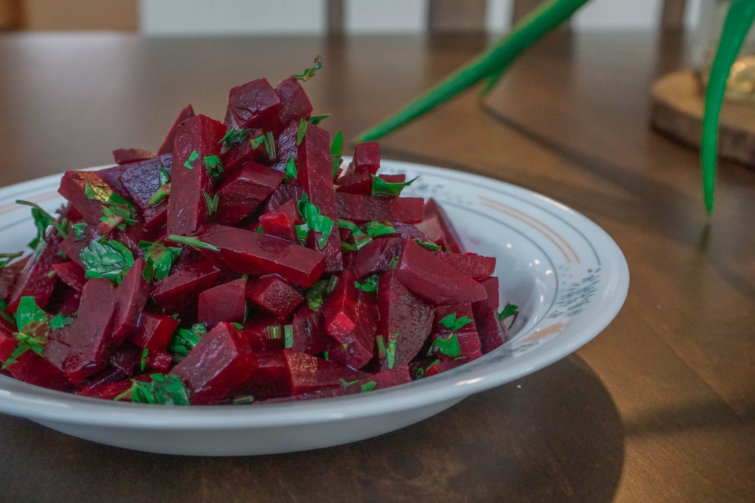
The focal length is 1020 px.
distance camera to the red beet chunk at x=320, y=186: 35.6 cm
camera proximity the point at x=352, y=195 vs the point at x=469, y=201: the point at x=352, y=195
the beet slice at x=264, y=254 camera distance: 32.8 cm
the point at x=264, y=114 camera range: 36.4 cm
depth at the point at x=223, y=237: 33.3 cm
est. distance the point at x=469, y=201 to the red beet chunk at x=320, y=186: 10.8 cm
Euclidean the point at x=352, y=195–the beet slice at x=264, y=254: 5.9 cm
